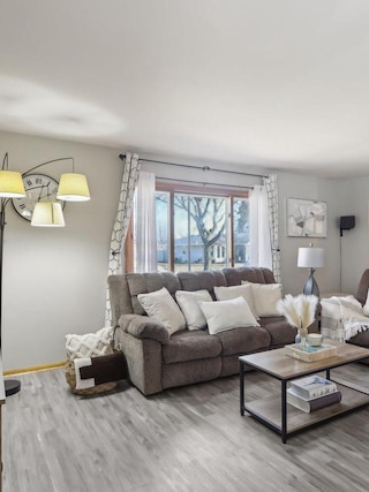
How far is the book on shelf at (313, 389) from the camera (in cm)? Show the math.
Edge pixels: (293, 393), (333, 382)
Real size: about 31.6 cm
Size in the image = sqrt((333 - 293)^2 + (393 - 382)^2) = 41 px
Focal length: about 360 px
Distance = focal length * real size / size in the image = 360 * 31.6 / 41 = 277.5 cm
